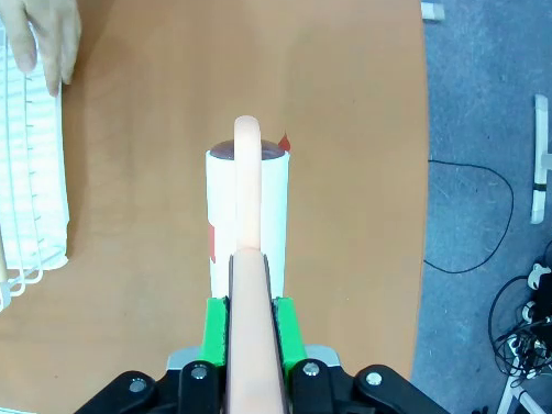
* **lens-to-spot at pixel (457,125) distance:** 1147 mm
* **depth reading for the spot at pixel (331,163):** 425 mm
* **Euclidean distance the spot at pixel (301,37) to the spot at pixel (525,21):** 1190 mm
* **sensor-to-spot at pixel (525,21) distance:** 1093 mm
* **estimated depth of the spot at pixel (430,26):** 1090 mm
